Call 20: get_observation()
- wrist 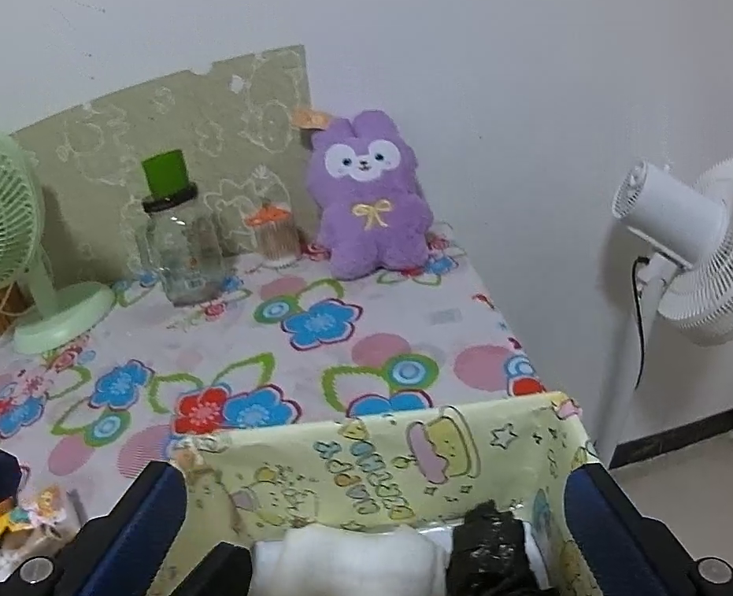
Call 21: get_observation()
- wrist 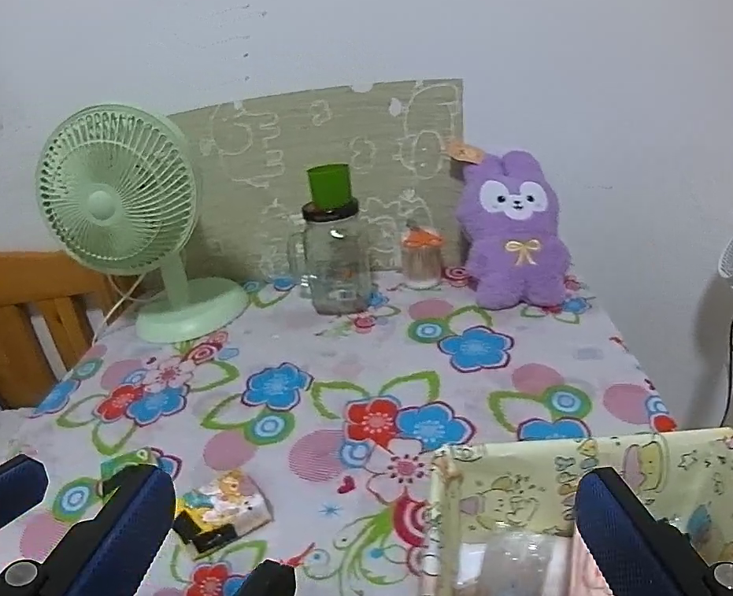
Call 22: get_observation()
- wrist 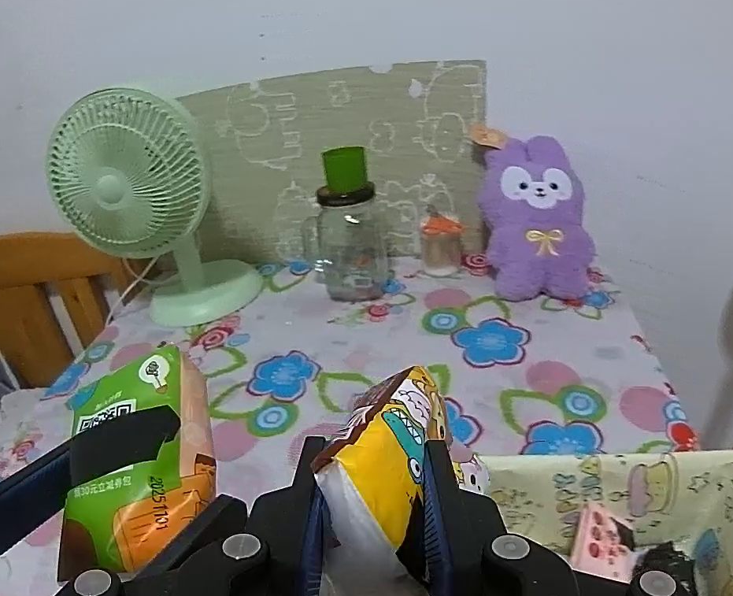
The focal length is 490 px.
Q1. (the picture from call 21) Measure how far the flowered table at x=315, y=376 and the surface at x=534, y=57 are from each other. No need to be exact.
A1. Around 51 cm.

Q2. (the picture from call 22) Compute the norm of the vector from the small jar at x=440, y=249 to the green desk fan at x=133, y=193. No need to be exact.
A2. Around 38 cm.

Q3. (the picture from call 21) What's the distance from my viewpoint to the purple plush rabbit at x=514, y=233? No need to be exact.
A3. Around 58 cm.

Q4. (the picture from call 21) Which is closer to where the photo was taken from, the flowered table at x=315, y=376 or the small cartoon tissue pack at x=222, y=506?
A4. The small cartoon tissue pack.

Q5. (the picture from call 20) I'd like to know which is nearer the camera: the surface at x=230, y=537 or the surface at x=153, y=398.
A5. The surface at x=230, y=537.

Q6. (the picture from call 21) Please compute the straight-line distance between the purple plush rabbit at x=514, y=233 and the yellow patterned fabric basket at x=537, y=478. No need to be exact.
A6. Around 38 cm.

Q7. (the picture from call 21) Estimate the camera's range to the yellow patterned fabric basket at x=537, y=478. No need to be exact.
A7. Around 25 cm.

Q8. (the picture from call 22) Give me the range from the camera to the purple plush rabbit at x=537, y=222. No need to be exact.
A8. Around 54 cm.

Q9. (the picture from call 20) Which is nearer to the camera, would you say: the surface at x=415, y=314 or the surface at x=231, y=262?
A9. The surface at x=415, y=314.

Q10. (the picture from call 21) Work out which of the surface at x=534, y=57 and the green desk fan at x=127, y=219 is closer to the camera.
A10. The green desk fan at x=127, y=219.

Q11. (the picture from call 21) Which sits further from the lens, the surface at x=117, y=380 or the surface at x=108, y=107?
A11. The surface at x=117, y=380.

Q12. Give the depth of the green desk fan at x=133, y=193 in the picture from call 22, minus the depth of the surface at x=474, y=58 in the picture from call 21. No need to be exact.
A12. -12 cm.

